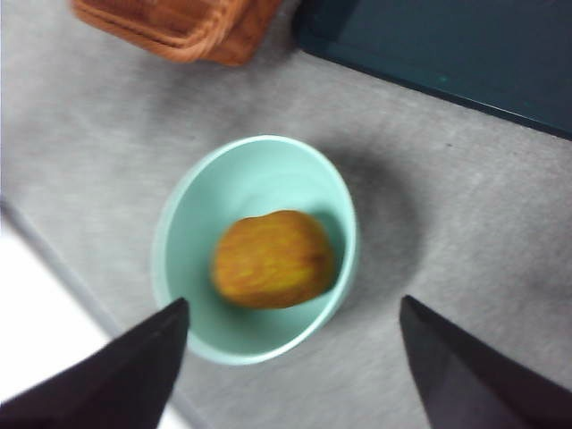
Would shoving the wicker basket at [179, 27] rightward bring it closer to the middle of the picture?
Yes
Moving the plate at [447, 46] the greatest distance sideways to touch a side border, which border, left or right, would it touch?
Left
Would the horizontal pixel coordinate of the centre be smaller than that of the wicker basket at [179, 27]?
No
